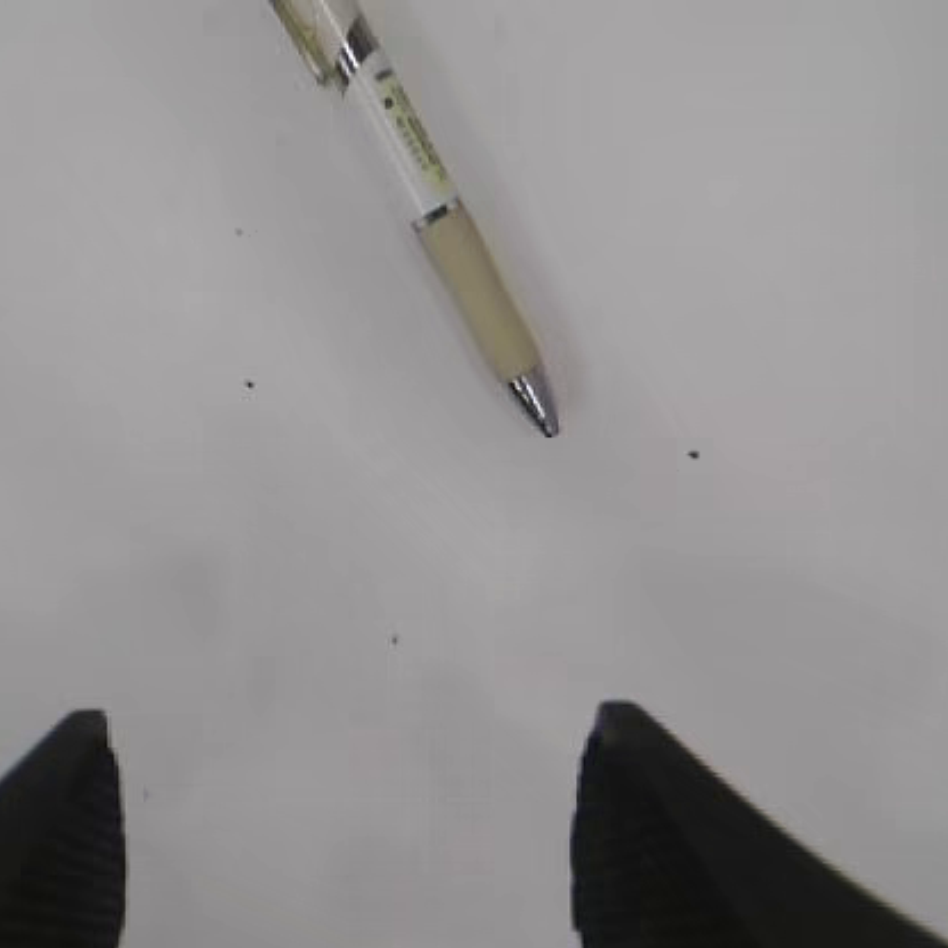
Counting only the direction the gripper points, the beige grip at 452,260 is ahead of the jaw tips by 13 cm.
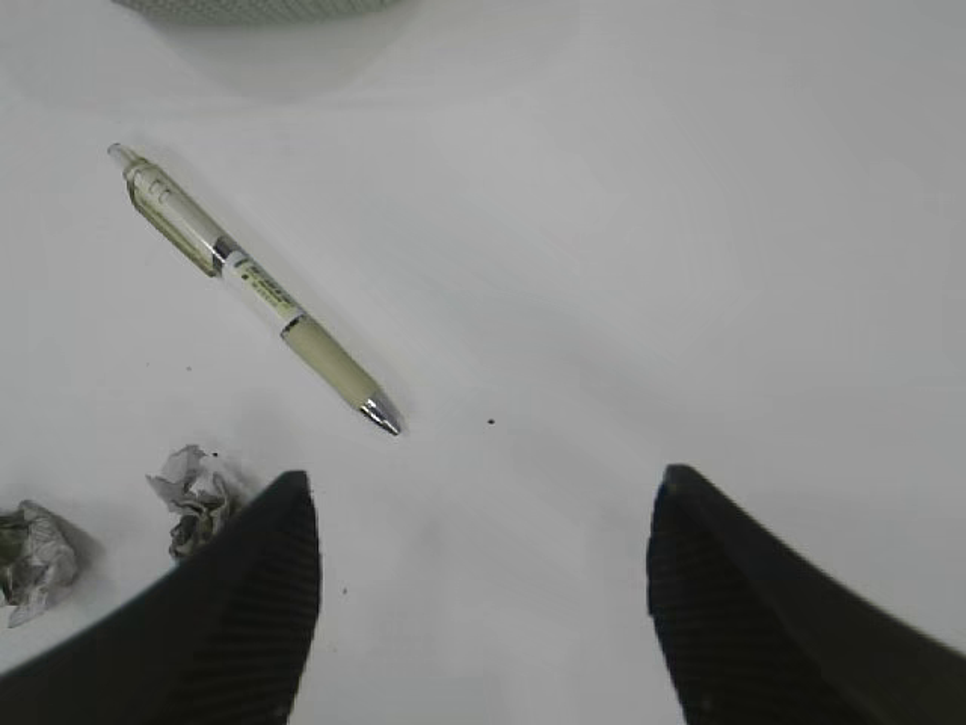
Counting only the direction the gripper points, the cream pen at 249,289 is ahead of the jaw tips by 15 cm.
